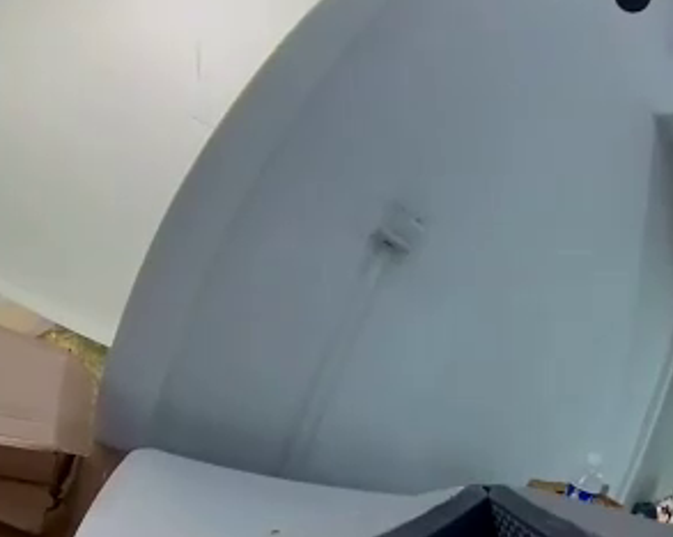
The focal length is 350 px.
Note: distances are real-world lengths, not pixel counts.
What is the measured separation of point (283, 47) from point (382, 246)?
1.289 ft

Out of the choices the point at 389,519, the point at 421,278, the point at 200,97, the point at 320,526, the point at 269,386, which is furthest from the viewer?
the point at 200,97

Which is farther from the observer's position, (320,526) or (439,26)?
(439,26)

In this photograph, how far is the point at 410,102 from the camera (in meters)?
0.669

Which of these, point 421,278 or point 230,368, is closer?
point 230,368

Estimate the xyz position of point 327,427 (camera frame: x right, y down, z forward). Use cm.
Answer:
(-3.3, 30.7, 65.8)

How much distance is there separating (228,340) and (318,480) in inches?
13.18

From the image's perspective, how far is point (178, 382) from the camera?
55.9 cm

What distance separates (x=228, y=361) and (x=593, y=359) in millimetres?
1160

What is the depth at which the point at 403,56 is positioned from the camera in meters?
0.654

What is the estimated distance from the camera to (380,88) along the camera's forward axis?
2.122 feet

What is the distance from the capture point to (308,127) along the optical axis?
2.002ft

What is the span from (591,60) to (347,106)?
0.877 metres

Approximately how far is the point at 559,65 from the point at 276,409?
44.22 inches

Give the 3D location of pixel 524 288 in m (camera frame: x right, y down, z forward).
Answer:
(0.484, 0.043, 0.814)

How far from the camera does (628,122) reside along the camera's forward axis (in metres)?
0.940

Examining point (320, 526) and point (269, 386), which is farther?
point (269, 386)

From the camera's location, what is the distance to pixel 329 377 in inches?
25.83

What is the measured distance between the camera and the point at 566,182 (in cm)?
84.1

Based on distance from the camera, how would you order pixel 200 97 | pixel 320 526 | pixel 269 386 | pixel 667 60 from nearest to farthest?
pixel 320 526 → pixel 269 386 → pixel 200 97 → pixel 667 60

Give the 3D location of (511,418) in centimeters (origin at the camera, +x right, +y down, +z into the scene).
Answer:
(47.1, 43.3, 83.5)

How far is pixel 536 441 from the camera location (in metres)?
0.886

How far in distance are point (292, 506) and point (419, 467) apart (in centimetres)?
39.3
